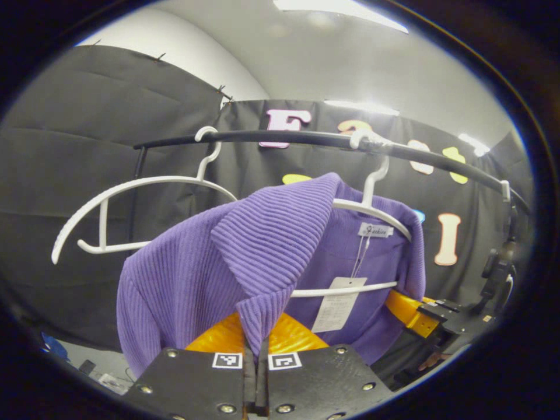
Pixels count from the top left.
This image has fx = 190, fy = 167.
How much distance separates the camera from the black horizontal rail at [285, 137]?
22.4 cm
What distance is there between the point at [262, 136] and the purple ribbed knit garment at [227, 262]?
19.6 cm
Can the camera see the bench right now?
nope
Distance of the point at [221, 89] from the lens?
118.0 cm
